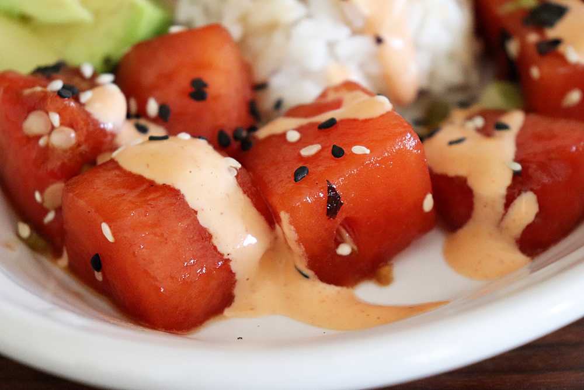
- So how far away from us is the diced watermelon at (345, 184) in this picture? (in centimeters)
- I'd estimate 11 centimeters.
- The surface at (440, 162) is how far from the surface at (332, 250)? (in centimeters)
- I get 3 centimeters.
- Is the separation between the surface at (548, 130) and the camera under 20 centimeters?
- yes
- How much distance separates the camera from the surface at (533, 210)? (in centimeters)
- 12 centimeters.
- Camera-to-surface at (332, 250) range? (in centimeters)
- That's 11 centimeters.
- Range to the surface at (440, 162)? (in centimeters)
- About 13 centimeters.
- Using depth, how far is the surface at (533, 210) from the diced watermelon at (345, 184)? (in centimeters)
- Roughly 3 centimeters.
